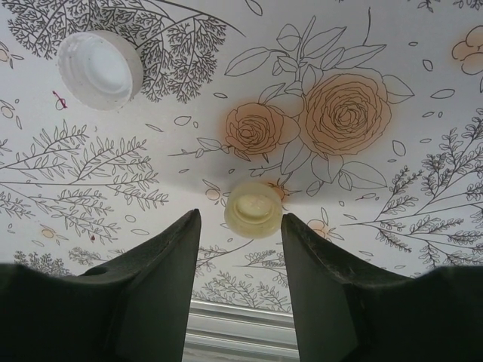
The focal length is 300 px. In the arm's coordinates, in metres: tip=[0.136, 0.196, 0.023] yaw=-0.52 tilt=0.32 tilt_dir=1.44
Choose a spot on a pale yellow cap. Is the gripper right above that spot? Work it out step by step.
Pale yellow cap: pixel (253, 210)
Spot straight below the gripper: (241, 206)
Gap right in the image ≈ 0.006 m
Gap up in the image ≈ -0.002 m
Image right, in the arm's axes = (cos(yaw), sin(yaw)) = (cos(-0.52), sin(-0.52)) = (0.868, -0.497)
Image up, in the arm's axes = (-sin(yaw), cos(yaw)) = (0.497, 0.868)
Move = gap right · image right + gap up · image up = 0.006 · (0.868, -0.497) + (-0.002) · (0.497, 0.868) = (0.004, -0.005) m
Goal = tip + move = (0.136, 0.196) + (0.004, -0.005) = (0.140, 0.191) m
Distance to move = √(0.004² + (-0.005)²) = 0.006 m
Lined up (within 0.02 m)? 0.006 < 0.02, so yes
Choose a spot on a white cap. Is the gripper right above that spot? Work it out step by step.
White cap: pixel (99, 69)
Spot straight below the gripper: (241, 206)
Gap right in the image ≈ -0.062 m
Gap up in the image ≈ 0.067 m
Image right, in the arm's axes = (cos(yaw), sin(yaw)) = (cos(-0.52), sin(-0.52)) = (0.868, -0.497)
Image up, in the arm's axes = (-sin(yaw), cos(yaw)) = (0.497, 0.868)
Move = gap right · image right + gap up · image up = -0.062 · (0.868, -0.497) + 0.067 · (0.497, 0.868) = (-0.021, 0.089) m
Goal = tip + move = (0.136, 0.196) + (-0.021, 0.089) = (0.115, 0.285) m
Distance to move = √((-0.021)² + 0.089²) = 0.091 m
Lined up (within 0.02 m)? 0.091 ≥ 0.02, so no
